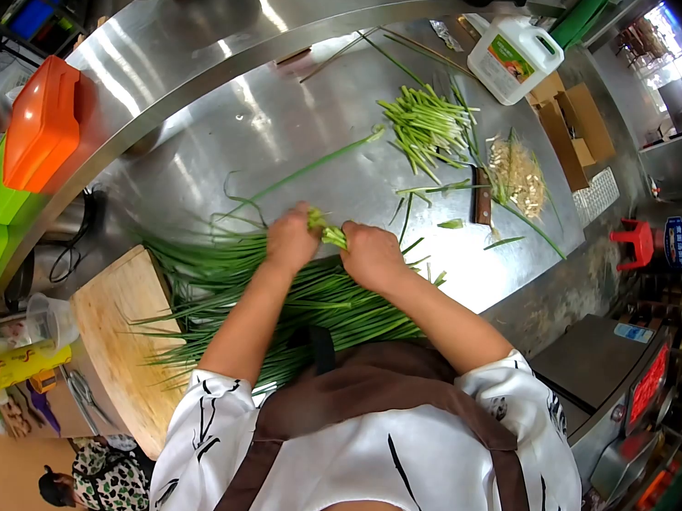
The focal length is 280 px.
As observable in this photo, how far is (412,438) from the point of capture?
0.629 feet

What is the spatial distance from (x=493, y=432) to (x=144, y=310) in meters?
0.617

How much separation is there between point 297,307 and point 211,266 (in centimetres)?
18.5

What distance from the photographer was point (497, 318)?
137.7 cm

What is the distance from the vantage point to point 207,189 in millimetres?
509

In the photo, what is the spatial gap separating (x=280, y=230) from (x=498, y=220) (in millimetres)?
440

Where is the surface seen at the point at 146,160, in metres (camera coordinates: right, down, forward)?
(-0.441, -0.226, 0.512)

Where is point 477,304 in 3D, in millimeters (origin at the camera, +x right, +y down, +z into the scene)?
(279, 97, 523)

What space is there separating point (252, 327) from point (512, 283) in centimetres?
52.0

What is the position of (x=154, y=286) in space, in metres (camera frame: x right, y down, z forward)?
(-0.373, 0.061, 0.477)

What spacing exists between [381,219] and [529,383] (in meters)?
0.369

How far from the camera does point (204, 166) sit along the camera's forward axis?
509 millimetres

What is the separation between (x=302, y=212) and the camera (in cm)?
42.5

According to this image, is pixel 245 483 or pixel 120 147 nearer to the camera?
pixel 245 483

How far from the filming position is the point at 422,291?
351 millimetres

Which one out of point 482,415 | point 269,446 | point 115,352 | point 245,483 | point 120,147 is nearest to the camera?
point 245,483

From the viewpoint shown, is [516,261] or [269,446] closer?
[269,446]

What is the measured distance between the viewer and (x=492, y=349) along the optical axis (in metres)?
0.327

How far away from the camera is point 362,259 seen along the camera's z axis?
366mm

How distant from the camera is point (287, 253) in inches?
15.86

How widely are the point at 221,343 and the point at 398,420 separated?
0.235m

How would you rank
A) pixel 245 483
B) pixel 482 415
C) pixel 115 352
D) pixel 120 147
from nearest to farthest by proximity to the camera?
pixel 245 483
pixel 482 415
pixel 120 147
pixel 115 352
